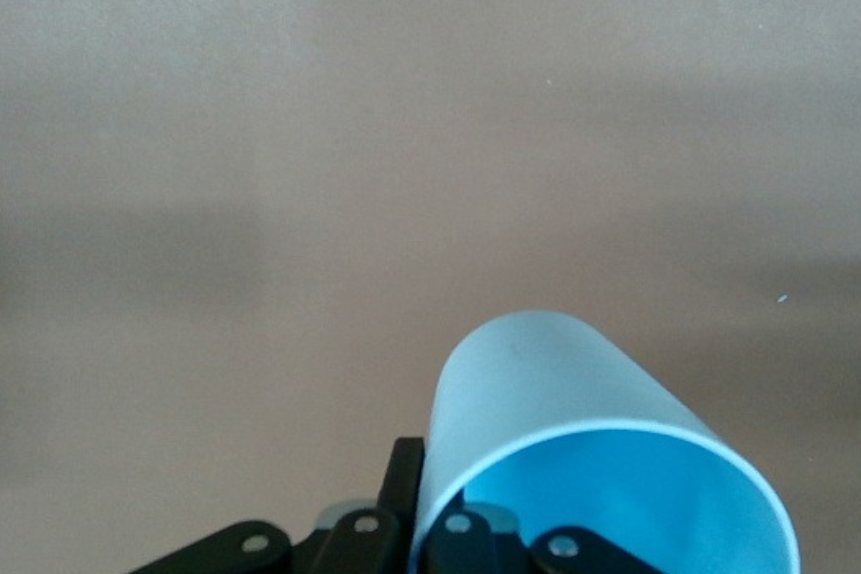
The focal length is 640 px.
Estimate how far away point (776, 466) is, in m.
0.539
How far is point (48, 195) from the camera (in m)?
0.425
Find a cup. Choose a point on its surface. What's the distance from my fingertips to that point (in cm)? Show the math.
Where the fingertips would meet: pixel (427, 498), depth ~ 16.4 cm
Cup: pixel (551, 430), depth ~ 11.5 cm
Ahead = object depth - fingertip depth = 11.5 - 16.4 = -4.9 cm
Right of the fingertips ~ 2.6 cm
Down from the fingertips ~ -3.1 cm
Total distance = sqrt(ahead**2 + right**2 + down**2) = sqrt((-4.9)**2 + 2.6**2 + (-3.1)**2) = 6.4 cm
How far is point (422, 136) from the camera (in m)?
0.428
